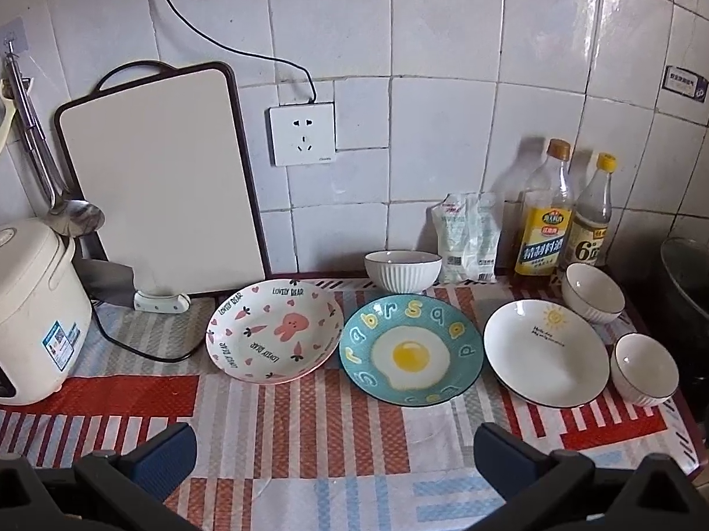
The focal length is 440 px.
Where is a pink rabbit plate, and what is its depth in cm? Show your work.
Location: (275, 330)
Edge pixels: (206, 332), (341, 332)
Apparent span = 341 - 206 = 135 px
True span: about 19.9 cm
Depth = focal length * true span / apparent span = 440 * 19.9 / 135 = 64.9 cm
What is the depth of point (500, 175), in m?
0.612
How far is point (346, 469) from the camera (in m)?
0.498
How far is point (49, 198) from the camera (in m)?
0.568
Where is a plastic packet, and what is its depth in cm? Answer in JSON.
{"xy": [465, 222], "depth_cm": 65.4}
